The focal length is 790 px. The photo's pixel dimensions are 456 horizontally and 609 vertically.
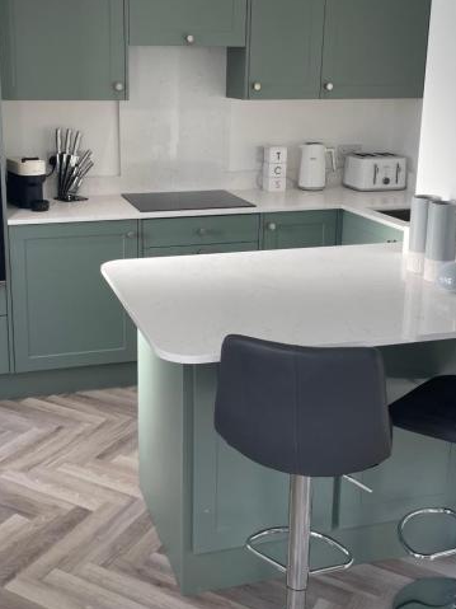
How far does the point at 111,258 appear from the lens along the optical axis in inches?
153

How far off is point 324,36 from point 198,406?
2.61 m

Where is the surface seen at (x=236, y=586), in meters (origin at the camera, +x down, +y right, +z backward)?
(0.91, 0.03, -2.65)

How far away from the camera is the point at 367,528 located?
8.93 feet

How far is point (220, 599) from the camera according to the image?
2.60 meters

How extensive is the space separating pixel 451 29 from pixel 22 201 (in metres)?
2.22

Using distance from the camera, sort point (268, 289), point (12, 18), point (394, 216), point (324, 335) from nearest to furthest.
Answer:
point (324, 335) → point (268, 289) → point (12, 18) → point (394, 216)

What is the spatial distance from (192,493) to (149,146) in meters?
2.47

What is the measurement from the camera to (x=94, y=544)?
9.34 feet

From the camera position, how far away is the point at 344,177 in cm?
478

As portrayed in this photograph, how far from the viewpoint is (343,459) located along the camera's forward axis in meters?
1.92

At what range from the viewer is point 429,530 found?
2.81 meters

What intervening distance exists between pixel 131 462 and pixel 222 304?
1.29 metres

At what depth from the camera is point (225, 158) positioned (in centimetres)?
459

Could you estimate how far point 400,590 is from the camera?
2.65 metres

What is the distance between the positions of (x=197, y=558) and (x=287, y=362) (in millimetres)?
1008

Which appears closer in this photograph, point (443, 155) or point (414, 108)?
point (443, 155)

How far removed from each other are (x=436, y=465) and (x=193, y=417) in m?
0.90

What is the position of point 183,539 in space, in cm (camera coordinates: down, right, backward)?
(72, -14, -249)

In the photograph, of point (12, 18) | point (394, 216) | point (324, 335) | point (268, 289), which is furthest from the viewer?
point (394, 216)

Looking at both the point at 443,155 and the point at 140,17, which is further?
the point at 140,17

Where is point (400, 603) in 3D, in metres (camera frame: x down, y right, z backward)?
(0.93, 0.54, -2.59)

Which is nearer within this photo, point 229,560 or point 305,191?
point 229,560
